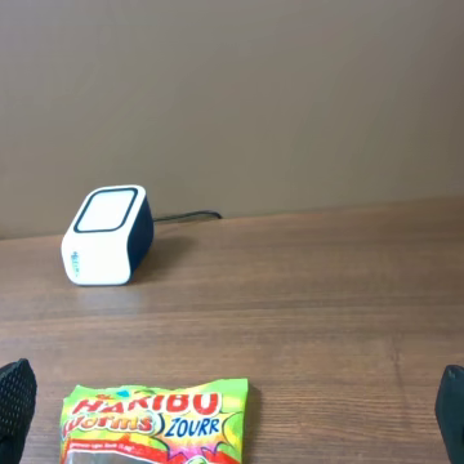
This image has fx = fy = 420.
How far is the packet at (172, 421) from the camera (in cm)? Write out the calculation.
Physical size ≈ 12.6 cm
Edge pixels: (61, 421), (242, 421)
Size in pixels = 242 − 61 = 181 px
Distance from the camera = focal length × physical size ÷ size in pixels = 420 × 12.6 ÷ 181 = 29.2 cm
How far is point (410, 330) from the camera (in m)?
0.367
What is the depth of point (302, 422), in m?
0.300
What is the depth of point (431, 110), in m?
0.542
